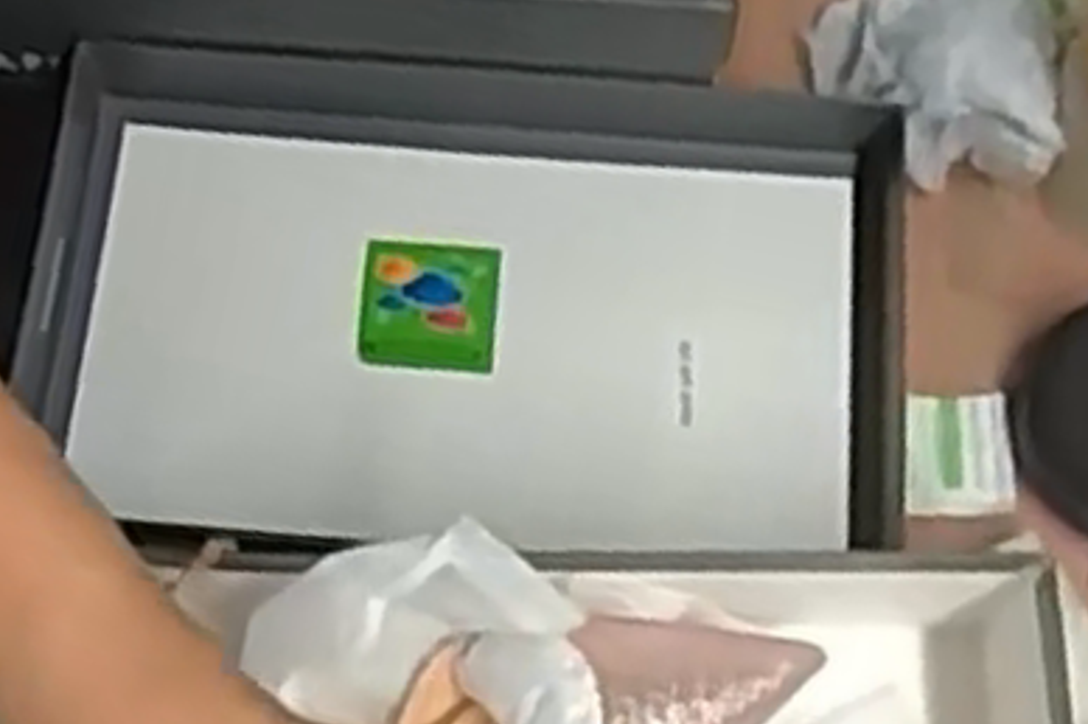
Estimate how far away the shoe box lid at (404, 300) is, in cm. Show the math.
Edges: (24, 289), (902, 346)
True size ≈ 31.6 cm
Apparent size = √((902 − 24)² + (346 − 289)²) = 880 px
Focal length ≈ 1930 px
Distance = focal length × true size ÷ apparent size = 1930 × 31.6 ÷ 880 = 69.3 cm
